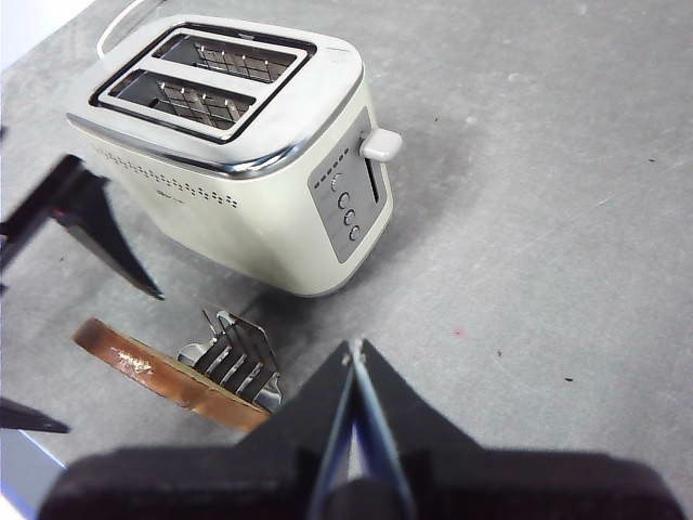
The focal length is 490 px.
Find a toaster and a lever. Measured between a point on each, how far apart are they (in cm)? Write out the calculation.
Toaster: at (237, 142), depth ≈ 32.5 cm
Lever: at (382, 144), depth ≈ 36.4 cm
Gap in the image plane ≈ 9.9 cm
Depth gap = 36.4 - 32.5 = 3.9 cm
Total distance = √(gap in the image plane² + depth gap²) = √(9.9² + 3.9²) = 10.6 cm
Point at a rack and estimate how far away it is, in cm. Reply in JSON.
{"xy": [233, 351], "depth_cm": 43.5}
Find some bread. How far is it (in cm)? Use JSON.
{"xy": [161, 374], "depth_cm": 28.0}
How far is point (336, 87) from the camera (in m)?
0.341
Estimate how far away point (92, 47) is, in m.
0.835
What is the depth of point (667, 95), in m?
0.511
